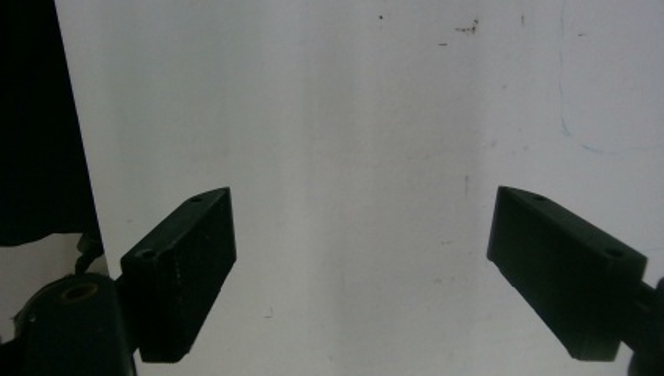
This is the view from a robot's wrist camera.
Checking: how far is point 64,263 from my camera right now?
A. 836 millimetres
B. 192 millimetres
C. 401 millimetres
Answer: A
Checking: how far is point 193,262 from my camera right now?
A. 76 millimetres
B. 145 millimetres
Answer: A
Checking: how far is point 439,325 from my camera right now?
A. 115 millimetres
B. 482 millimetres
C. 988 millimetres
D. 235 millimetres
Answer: D
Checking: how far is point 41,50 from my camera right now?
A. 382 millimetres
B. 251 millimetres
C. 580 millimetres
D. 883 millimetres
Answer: B
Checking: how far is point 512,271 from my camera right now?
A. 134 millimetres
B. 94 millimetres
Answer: B
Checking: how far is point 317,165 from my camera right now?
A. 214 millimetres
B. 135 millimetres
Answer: A
